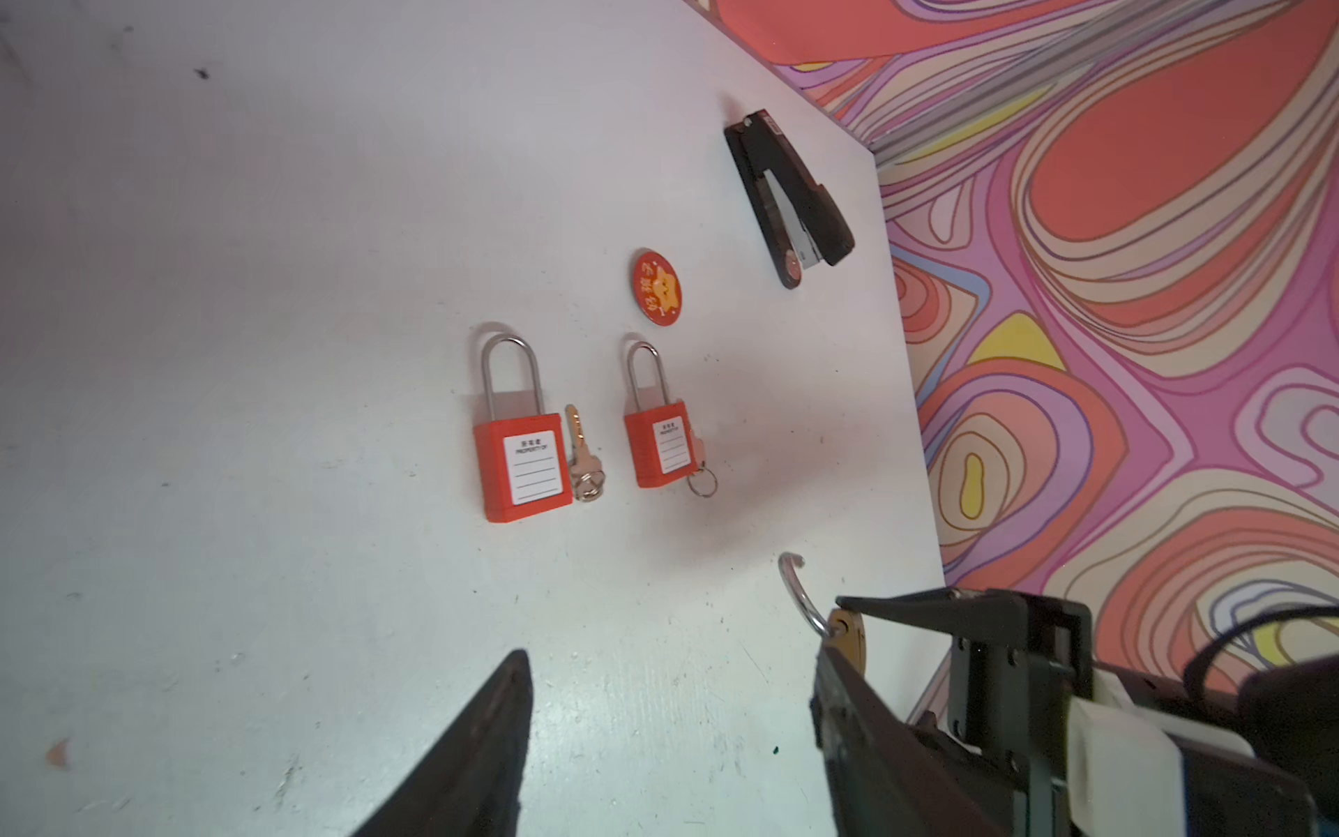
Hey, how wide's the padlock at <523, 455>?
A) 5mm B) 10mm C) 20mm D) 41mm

D) 41mm

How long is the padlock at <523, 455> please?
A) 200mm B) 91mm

B) 91mm

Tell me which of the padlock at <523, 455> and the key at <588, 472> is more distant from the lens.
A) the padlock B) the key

B) the key

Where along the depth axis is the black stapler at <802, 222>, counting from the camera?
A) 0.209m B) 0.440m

B) 0.440m

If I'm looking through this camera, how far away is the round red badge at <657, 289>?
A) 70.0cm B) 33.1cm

B) 33.1cm

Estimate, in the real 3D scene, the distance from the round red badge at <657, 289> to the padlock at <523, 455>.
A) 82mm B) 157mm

B) 157mm

